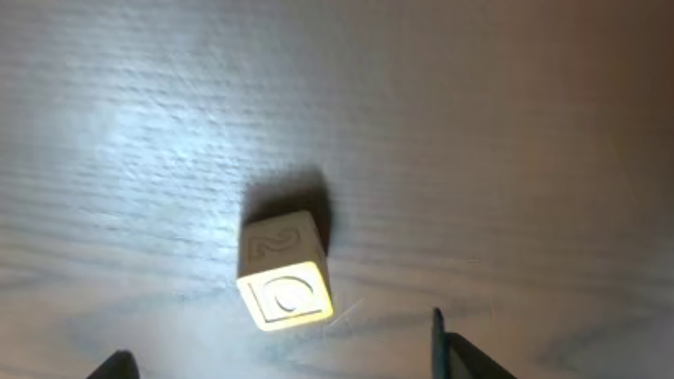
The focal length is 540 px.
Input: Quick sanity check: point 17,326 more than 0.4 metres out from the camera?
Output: No.
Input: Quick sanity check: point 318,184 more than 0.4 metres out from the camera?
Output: No.
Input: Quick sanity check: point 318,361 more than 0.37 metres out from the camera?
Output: No.
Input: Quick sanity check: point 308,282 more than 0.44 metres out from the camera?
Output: No.
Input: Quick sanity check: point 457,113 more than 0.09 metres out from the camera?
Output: Yes.
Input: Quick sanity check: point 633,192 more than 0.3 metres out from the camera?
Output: No.
